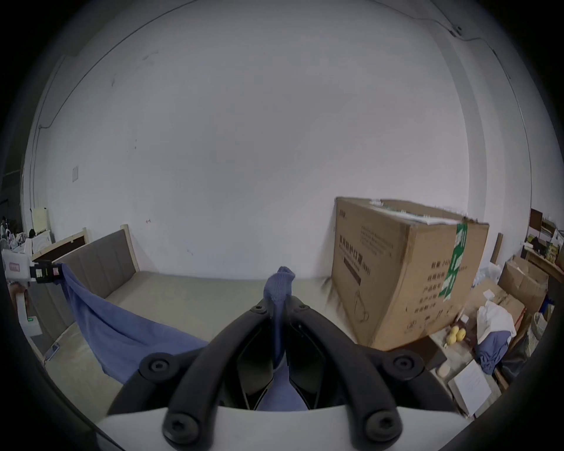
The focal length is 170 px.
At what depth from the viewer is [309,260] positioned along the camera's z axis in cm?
100.1

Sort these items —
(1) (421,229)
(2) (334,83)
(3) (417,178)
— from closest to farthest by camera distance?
(1) (421,229) < (2) (334,83) < (3) (417,178)

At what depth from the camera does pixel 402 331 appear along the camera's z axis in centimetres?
40.4

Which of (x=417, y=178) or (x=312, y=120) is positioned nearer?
(x=312, y=120)

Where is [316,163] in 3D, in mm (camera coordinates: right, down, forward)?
(187, -343, 857)

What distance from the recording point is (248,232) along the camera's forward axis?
3.138ft

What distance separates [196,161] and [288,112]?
0.60 meters

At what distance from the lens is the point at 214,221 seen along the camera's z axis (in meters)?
0.94

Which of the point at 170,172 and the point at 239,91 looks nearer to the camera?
the point at 239,91

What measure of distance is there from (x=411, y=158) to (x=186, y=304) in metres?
1.59

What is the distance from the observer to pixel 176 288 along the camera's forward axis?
0.85 meters

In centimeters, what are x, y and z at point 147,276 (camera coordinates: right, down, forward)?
(-100.3, 37.4, 94.7)

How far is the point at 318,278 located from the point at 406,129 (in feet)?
3.73

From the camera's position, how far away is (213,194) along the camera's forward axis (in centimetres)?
89.9

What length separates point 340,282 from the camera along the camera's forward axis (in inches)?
32.74

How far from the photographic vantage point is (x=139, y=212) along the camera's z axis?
3.011 feet

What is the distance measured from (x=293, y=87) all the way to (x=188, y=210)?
3.169 ft

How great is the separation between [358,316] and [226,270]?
810 mm

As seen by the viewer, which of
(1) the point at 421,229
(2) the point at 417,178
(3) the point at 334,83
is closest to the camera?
(1) the point at 421,229

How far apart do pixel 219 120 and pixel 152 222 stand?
31.96 inches

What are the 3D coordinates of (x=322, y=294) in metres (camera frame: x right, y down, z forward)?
(0.220, 0.372, 0.843)

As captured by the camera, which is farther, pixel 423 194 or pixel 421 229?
pixel 423 194

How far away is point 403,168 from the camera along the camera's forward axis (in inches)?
33.07
